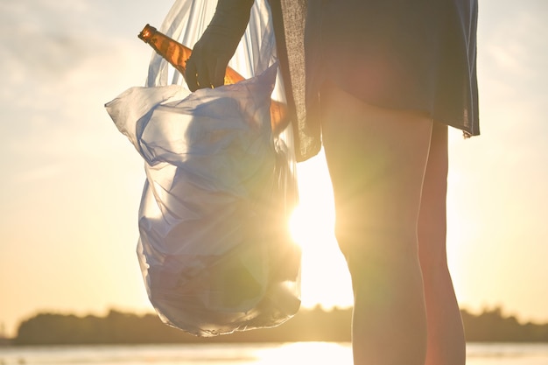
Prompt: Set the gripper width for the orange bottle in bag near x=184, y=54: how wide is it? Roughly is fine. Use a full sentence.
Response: The width of the orange bottle in bag near x=184, y=54 is 6 cm.

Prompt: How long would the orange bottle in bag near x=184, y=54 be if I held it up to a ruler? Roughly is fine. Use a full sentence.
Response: The span of the orange bottle in bag near x=184, y=54 along its longest direction is 24 cm.

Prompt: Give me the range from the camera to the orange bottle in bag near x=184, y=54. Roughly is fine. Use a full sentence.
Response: From where the picture was taken, the orange bottle in bag near x=184, y=54 is about 146 cm away.

